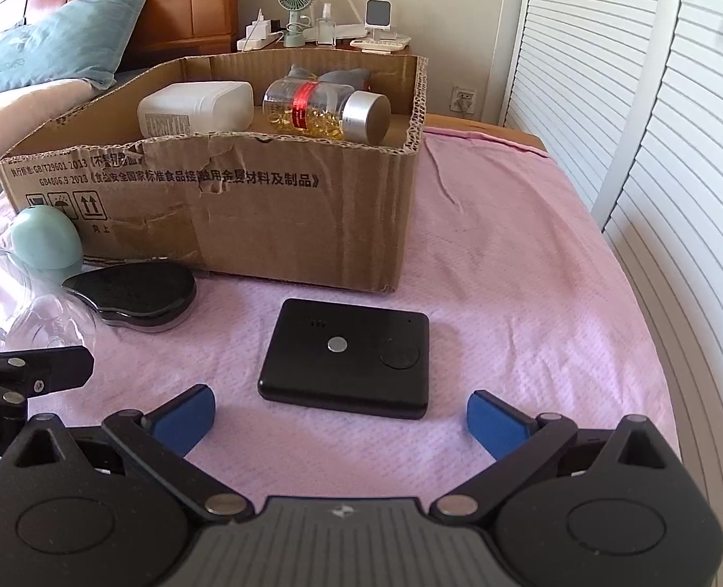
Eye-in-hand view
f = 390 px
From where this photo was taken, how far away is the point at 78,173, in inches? 6.0 in
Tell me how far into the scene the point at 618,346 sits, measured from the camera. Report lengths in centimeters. 17.2 cm
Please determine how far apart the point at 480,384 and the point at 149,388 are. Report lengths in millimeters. 144 mm
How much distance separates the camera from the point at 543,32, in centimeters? 77.4 cm
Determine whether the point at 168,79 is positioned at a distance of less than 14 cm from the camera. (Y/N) N
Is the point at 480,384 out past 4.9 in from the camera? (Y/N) Y
